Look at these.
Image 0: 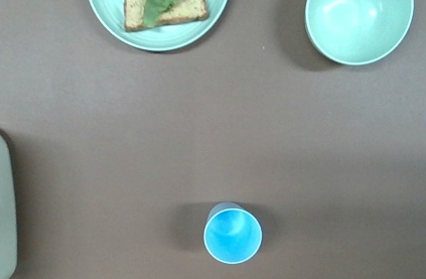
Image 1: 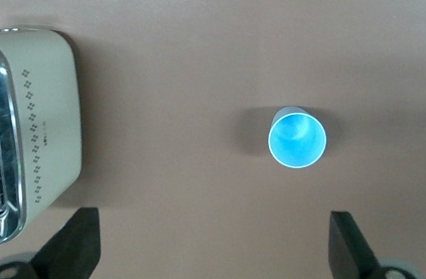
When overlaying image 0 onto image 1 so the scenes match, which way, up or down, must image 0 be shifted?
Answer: up
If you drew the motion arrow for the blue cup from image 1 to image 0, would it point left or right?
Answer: left
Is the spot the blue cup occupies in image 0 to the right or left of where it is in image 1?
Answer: left
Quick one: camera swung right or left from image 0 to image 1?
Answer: left
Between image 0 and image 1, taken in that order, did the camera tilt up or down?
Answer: down
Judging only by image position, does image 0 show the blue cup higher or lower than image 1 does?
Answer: lower
